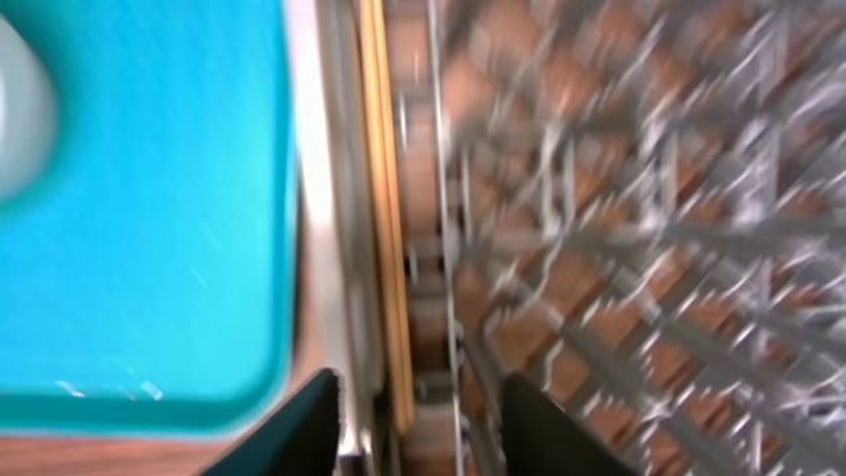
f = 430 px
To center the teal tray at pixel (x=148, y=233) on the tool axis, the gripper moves 14.3 centimetres to the left and 2.1 centimetres down.
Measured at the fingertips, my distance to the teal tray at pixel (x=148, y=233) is 19.6 centimetres.
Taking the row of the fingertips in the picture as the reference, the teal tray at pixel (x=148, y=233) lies above it.
